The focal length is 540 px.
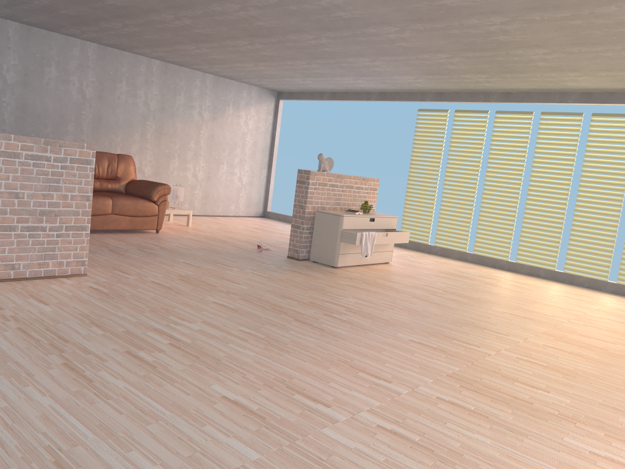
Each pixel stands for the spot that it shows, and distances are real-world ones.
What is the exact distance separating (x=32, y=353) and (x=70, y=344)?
0.22 m

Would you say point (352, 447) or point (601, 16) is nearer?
point (352, 447)

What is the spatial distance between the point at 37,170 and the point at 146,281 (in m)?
1.18

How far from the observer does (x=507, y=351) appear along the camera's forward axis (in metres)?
3.74

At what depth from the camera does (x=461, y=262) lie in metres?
7.85

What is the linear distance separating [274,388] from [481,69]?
5.09 meters

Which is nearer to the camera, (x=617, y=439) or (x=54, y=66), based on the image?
(x=617, y=439)

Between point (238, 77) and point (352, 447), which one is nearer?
point (352, 447)

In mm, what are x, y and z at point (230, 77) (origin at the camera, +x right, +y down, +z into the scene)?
(-1423, -2725, 9384)

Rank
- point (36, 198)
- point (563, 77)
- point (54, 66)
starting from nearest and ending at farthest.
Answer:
point (36, 198) < point (563, 77) < point (54, 66)

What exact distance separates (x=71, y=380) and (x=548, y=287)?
18.8ft

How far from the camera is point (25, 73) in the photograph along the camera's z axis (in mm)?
7145

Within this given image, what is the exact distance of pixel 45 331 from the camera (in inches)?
119

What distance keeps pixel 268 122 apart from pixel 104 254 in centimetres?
583

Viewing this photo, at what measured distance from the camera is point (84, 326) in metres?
3.19

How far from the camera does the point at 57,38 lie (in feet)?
24.2

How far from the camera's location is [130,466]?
6.06 feet

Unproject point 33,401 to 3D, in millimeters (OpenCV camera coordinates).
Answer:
(-1143, 683, 2215)

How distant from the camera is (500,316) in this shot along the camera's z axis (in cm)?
478

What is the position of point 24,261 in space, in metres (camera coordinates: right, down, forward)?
(-2.13, 0.20, 4.00)

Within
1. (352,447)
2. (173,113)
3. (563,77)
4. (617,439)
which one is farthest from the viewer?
(173,113)

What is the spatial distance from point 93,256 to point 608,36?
4.96 m

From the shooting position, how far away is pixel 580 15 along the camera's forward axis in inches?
161
